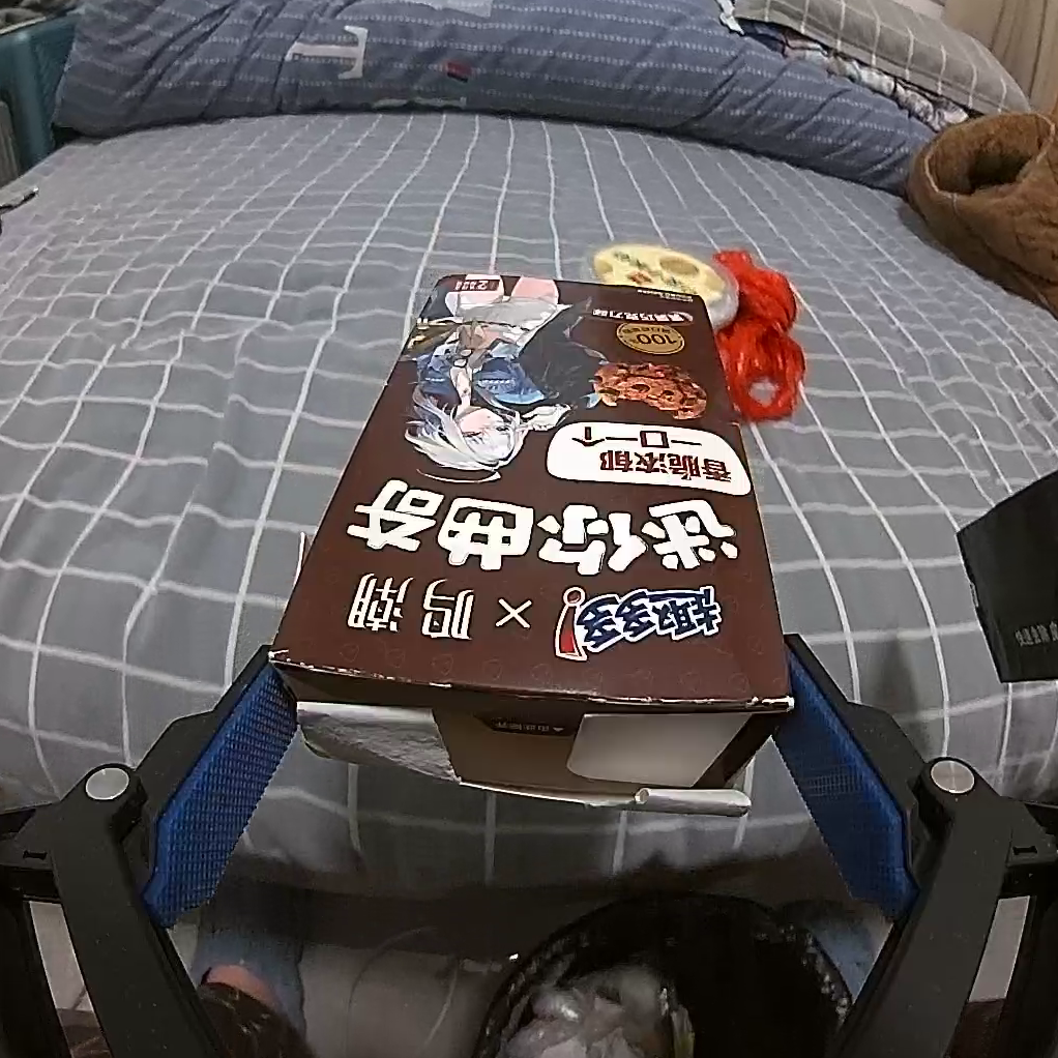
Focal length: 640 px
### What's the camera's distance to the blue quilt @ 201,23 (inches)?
27.1 in

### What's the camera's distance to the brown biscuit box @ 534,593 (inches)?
4.3 in

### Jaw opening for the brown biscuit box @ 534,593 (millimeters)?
87 mm

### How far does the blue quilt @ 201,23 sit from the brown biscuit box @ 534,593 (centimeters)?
105.5 cm

